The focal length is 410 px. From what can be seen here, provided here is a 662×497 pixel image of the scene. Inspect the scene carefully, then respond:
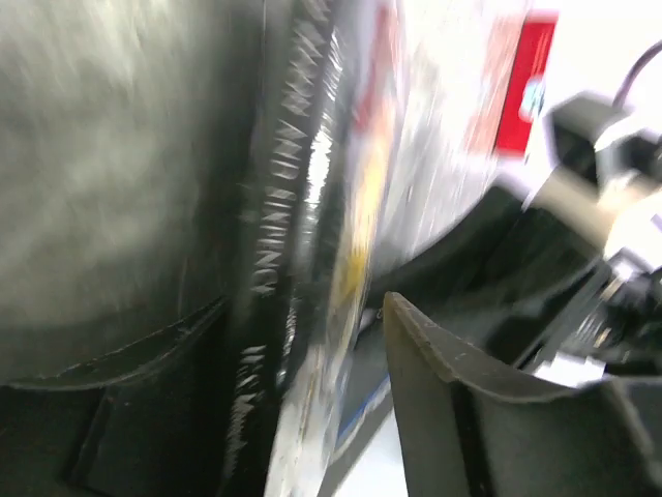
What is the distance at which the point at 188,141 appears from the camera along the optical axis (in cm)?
12.3

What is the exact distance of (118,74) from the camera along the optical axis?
0.327 ft

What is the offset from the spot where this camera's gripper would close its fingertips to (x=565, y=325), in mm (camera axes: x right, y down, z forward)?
(123, 19, 50)

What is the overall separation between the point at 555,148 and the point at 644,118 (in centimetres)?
4.2

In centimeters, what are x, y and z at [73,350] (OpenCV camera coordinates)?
(-6.8, 2.6, 10.6)

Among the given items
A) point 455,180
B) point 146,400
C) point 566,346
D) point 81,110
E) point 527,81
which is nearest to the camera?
point 146,400

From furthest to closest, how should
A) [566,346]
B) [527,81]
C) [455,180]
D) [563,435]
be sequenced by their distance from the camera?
[527,81]
[455,180]
[566,346]
[563,435]

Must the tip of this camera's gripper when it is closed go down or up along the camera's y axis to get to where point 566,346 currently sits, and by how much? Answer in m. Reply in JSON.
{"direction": "down", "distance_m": 0.037}

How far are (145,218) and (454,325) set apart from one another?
15.2cm

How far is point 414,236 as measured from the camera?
13.30 inches

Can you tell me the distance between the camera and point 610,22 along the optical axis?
574mm

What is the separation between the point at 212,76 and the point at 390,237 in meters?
0.189

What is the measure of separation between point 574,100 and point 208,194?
18.8 centimetres

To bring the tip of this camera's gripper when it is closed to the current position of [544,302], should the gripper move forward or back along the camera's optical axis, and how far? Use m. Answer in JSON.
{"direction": "forward", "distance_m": 0.044}

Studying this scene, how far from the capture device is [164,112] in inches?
4.45

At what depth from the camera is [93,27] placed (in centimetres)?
9.2

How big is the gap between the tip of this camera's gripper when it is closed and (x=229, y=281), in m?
0.033

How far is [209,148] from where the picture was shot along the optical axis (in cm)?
13.0

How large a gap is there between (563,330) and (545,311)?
18 millimetres

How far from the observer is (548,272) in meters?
0.188

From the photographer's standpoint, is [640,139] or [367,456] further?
[367,456]

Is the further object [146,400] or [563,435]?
[146,400]

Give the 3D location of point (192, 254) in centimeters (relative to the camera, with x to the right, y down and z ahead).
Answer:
(-4.6, 0.1, 13.5)

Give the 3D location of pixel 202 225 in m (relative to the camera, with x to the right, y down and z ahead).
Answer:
(-0.042, -0.009, 0.135)

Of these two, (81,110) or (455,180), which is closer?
(81,110)

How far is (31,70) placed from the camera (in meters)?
0.084

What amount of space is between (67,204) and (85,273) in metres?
0.019
